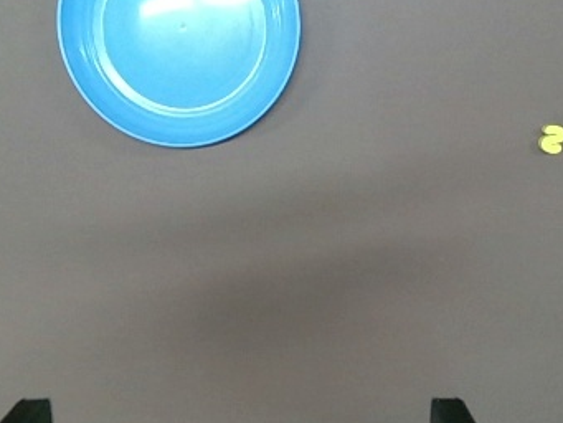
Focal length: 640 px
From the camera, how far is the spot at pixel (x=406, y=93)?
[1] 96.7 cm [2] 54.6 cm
[2] 54.6 cm
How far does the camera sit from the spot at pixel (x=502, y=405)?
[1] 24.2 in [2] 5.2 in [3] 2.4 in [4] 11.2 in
[1] 24.2 in
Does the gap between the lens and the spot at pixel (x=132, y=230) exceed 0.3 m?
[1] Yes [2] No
[1] Yes
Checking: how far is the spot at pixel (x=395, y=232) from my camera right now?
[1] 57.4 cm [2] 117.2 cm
[1] 57.4 cm
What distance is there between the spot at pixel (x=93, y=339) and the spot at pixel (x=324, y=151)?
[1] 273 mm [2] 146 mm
[1] 273 mm
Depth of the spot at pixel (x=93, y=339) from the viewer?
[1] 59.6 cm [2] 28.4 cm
[1] 59.6 cm
